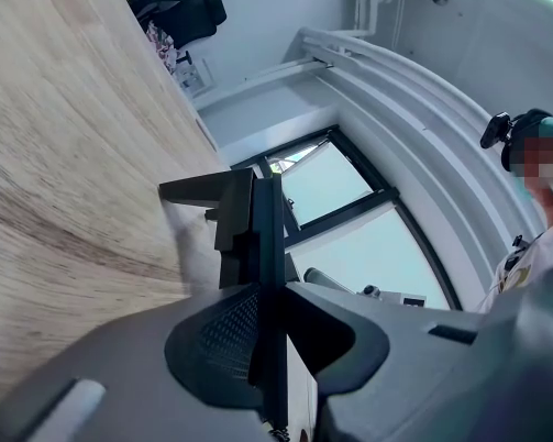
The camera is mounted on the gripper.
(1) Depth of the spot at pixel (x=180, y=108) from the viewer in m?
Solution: Roughly 0.273 metres.
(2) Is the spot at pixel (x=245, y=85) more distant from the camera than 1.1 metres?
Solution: Yes.
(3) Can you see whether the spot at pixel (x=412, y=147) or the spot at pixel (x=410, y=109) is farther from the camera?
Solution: I think the spot at pixel (x=412, y=147).
